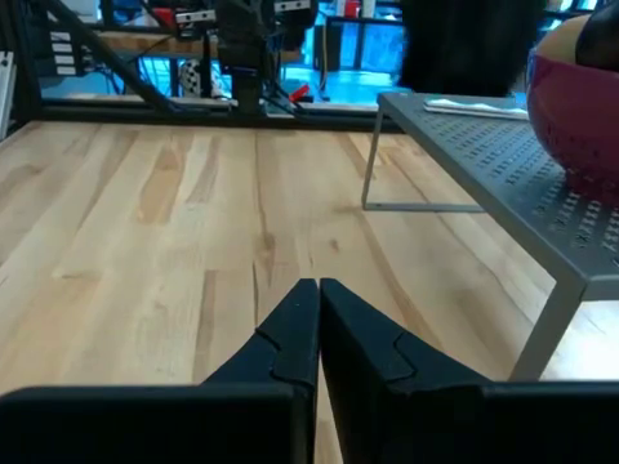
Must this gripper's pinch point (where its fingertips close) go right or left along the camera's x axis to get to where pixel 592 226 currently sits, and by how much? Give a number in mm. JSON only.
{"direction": "right", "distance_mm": 139}

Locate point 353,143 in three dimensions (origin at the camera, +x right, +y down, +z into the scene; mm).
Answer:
(73, -147, 703)

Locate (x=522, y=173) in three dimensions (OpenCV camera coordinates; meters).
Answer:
(0.138, -0.038, 0.279)

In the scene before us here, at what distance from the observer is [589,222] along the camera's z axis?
0.735 feet

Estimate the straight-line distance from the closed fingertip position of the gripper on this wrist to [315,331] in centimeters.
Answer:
3.4

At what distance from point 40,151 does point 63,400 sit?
650 millimetres

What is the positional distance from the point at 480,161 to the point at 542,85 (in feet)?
0.223

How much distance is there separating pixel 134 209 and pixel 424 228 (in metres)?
0.324

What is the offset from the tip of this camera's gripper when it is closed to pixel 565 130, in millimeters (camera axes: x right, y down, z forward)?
(127, -70, 113)

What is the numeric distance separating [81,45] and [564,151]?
2.265 ft

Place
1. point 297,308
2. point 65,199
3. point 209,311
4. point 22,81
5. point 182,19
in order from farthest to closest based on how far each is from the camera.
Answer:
point 22,81 > point 182,19 > point 65,199 > point 209,311 > point 297,308

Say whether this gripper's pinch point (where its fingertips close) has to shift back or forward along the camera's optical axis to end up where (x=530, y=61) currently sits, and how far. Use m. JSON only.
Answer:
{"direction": "forward", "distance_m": 0.138}

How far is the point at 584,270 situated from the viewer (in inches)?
7.25

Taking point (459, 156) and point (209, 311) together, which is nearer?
point (459, 156)

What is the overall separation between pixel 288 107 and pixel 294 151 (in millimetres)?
137

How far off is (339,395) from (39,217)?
0.446 metres

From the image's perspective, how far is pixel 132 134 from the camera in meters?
0.649

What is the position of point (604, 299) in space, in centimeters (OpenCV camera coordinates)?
(12.5, 2.9, 18.5)

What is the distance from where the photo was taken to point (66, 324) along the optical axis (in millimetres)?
302

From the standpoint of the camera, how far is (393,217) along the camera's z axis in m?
0.496

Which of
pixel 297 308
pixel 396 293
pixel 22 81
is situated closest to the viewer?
pixel 297 308

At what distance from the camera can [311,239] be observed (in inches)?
17.29

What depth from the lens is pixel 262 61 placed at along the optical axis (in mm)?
666

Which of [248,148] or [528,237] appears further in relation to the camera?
[248,148]

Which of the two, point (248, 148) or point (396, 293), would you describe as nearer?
point (396, 293)

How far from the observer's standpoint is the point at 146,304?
13.00 inches

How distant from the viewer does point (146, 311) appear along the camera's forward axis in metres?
0.323
